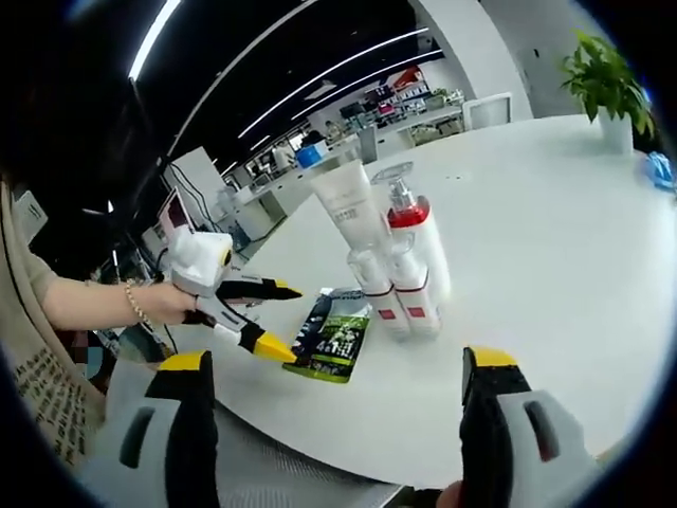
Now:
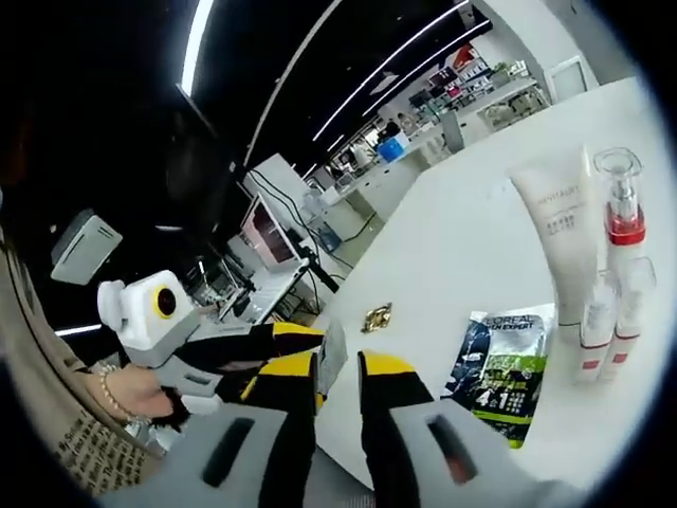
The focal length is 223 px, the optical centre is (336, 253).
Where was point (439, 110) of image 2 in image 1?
[367, 124]
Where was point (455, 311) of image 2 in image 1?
[312, 288]
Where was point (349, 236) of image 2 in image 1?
[259, 236]
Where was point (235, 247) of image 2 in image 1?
[148, 240]
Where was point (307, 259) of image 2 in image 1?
hidden
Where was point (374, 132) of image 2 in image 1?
[300, 137]
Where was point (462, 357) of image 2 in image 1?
[310, 319]
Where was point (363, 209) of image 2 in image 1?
[274, 210]
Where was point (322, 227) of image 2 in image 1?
[233, 225]
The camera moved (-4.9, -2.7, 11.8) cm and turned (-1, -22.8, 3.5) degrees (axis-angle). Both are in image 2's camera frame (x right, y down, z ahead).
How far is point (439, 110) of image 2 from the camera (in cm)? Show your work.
Match in image 1: (367, 124)
Lens distortion: too large to triangulate
Estimated depth: about 374.4 cm
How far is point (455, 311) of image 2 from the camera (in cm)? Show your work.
Match in image 1: (312, 288)
Lens distortion: too large to triangulate
Estimated depth: about 28.2 cm
